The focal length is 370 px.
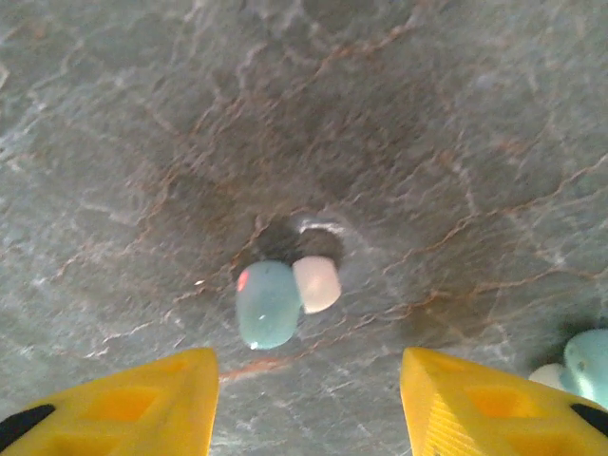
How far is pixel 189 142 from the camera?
7.4 cm

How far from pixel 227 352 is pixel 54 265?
2.08 inches

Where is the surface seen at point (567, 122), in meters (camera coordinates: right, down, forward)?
(0.044, -0.017, 0.062)

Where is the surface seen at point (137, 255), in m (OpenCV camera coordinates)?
(-0.043, 0.008, 0.093)

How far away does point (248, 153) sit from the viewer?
0.241ft

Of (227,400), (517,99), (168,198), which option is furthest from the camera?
(227,400)

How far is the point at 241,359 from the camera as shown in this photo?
110 mm

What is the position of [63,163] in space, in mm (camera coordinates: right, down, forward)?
(-54, -13, 80)

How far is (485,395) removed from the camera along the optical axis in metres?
0.071

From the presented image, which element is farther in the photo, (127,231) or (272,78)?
(127,231)

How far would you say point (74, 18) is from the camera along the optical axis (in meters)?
0.064

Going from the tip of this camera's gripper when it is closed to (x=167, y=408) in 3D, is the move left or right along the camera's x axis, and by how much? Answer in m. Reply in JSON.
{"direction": "left", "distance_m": 0.024}

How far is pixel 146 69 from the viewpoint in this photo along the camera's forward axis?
0.220ft

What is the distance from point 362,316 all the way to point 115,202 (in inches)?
2.56

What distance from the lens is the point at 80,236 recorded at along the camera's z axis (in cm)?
9.2

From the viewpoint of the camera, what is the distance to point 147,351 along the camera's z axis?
0.377ft

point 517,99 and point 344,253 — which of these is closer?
point 517,99

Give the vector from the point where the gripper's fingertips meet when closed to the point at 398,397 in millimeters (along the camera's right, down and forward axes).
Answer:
(27, 17, 17)

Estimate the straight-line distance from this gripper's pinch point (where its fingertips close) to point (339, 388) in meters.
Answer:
0.025

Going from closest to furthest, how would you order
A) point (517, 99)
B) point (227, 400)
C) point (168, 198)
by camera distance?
point (517, 99)
point (168, 198)
point (227, 400)

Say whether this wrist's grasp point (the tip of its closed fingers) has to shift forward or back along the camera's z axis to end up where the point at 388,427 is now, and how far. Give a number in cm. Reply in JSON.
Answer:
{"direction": "forward", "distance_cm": 2.7}

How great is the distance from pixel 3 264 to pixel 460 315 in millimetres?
122

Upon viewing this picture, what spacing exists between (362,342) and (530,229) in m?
0.050

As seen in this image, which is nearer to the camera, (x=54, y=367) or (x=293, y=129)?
(x=293, y=129)

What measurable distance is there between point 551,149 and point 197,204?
0.230ft

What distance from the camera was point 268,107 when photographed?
68mm
